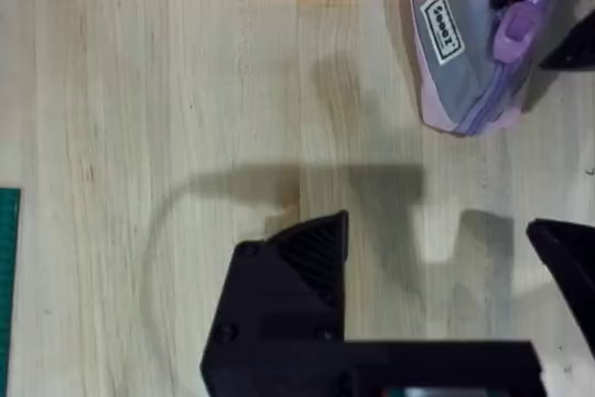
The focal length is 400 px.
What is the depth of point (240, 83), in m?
0.294
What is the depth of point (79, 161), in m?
0.287
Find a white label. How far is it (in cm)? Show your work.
Location: (446, 40)
Endpoints: (430, 34), (456, 24)
Size in the image = √((456 − 430)² + (34 − 24)²) = 28 px
Physical size ≈ 1.9 cm
Distance = focal length × physical size ÷ size in the image = 400 × 1.9 ÷ 28 = 27.1 cm
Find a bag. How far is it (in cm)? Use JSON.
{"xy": [476, 34], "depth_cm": 23.6}
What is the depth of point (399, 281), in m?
0.299
